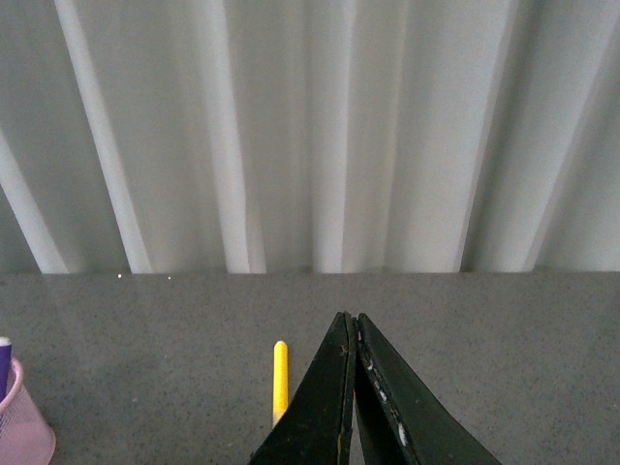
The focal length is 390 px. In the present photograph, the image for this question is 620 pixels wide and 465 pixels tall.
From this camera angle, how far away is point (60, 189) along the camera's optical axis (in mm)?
555

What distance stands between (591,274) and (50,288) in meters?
0.839

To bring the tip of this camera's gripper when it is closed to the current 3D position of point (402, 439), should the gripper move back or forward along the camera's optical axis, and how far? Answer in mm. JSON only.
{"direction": "back", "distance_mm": 40}

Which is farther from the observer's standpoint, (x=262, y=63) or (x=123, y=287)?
(x=123, y=287)

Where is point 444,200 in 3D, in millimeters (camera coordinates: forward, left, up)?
(567, -197, 55)

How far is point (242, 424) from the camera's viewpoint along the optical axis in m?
0.383

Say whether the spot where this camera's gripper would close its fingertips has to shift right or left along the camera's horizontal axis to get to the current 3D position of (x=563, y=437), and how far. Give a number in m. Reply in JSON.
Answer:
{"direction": "right", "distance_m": 0.239}

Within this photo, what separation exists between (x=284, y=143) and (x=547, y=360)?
1.442 ft

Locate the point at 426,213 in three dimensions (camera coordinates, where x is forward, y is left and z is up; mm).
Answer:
(589, -177, 36)

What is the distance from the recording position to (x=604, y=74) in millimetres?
458

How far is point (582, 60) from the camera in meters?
0.451

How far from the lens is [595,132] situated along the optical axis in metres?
0.526

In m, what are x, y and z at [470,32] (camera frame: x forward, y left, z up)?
(0.450, -0.188, 0.241)

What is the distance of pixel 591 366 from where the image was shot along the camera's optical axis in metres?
0.448

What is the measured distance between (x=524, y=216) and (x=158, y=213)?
55.2cm

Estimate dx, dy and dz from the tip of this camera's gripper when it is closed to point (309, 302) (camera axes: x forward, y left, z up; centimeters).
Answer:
(45.1, 0.9, -7.1)

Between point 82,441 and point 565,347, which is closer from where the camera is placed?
point 82,441

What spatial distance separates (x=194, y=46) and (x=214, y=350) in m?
0.377

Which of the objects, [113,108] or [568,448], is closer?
[568,448]

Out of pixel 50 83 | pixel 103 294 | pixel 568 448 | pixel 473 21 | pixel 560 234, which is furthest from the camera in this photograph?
pixel 560 234

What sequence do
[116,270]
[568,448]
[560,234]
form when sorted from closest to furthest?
[568,448] < [560,234] < [116,270]

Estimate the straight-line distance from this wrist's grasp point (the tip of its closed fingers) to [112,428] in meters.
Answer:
0.386

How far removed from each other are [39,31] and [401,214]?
1.779 ft

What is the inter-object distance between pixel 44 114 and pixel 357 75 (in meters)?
0.415

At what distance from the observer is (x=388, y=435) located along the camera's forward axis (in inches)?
2.58

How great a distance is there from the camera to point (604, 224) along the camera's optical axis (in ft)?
1.915

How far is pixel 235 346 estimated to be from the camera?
1.566 feet
